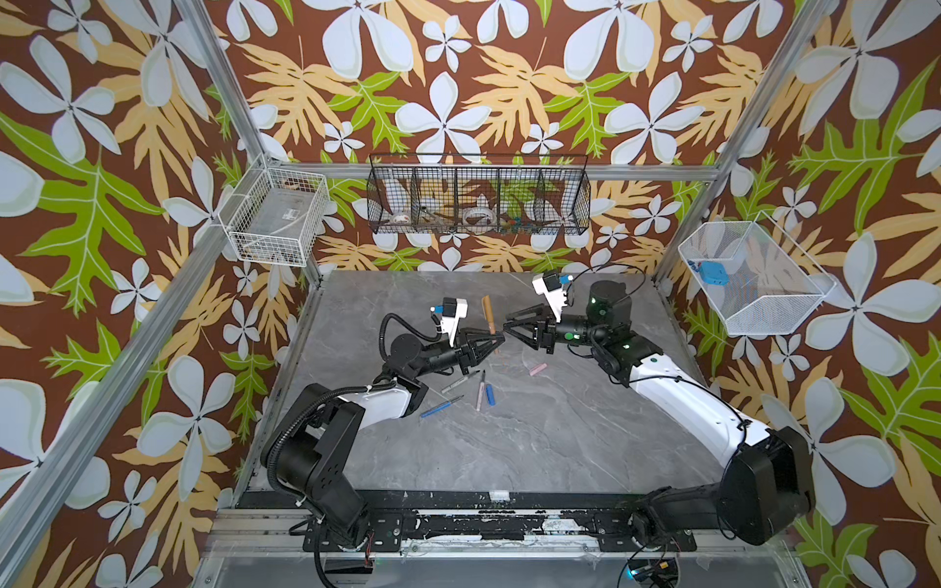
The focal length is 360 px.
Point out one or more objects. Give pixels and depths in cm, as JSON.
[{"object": "pink pen", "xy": [480, 402], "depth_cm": 94.0}, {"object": "black base rail", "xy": [452, 521], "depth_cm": 77.3}, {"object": "white mesh basket", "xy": [759, 298], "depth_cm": 67.5}, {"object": "blue object in basket", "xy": [714, 273], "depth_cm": 87.1}, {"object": "blue pen cap", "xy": [489, 389], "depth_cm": 96.3}]
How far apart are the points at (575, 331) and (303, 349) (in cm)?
80.1
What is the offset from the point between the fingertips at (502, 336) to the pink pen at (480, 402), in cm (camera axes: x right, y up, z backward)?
-3.9, -18.4, -20.2
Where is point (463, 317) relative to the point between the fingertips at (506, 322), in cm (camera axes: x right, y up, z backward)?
-8.5, 0.9, 2.5
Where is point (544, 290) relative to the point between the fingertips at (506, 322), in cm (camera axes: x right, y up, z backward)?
6.3, 5.9, 6.8
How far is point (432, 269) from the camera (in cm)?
123.8
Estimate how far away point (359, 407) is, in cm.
49.7
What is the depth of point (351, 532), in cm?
65.0
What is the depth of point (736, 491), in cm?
43.5
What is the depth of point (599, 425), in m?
0.906
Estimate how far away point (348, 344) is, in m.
1.064
